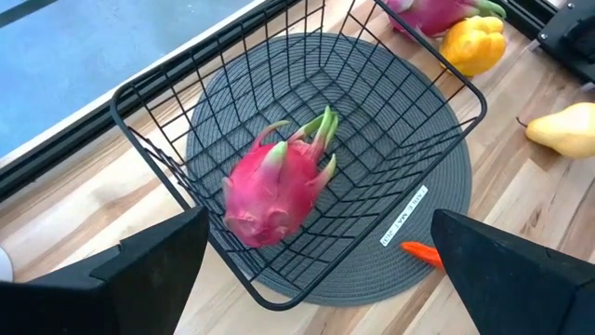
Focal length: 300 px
> So how far is pixel (59, 103) from pixel (290, 39) (cm)?
about 140.1 cm
> Would you say pixel (59, 103) is behind pixel (411, 171), depth-wise, from the camera's view? Yes or no?
yes
> distance camera pixel (290, 39)
Give it in cm.
about 44.0 cm
> between pixel (302, 118) and pixel (190, 272) which is further from camera
pixel (302, 118)
> Looking at this photo, what's the depth of pixel (323, 172) (cm)?
about 30.7 cm
> I'd like the distance from the camera to pixel (88, 184). Give it in cm.
about 34.1 cm
> Taking depth into account, what's the distance between pixel (323, 172) and pixel (302, 118) (cm)?
about 12.1 cm
